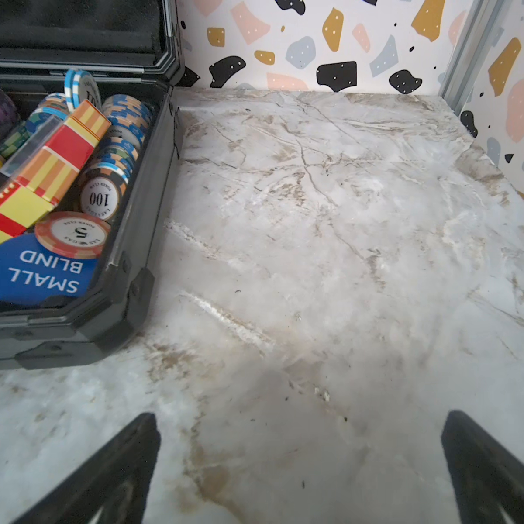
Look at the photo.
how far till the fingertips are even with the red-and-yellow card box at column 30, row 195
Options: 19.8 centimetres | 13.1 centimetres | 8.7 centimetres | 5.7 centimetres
8.7 centimetres
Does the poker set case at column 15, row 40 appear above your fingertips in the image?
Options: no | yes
yes
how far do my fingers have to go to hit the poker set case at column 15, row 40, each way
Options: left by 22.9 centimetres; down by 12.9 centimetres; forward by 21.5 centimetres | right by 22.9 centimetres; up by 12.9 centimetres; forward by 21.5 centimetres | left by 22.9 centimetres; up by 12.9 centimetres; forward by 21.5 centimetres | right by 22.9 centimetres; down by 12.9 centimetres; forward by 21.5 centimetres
left by 22.9 centimetres; up by 12.9 centimetres; forward by 21.5 centimetres
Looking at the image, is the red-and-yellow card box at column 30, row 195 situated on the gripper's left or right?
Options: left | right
left
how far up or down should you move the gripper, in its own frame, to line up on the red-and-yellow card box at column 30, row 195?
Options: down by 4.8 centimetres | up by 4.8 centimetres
up by 4.8 centimetres
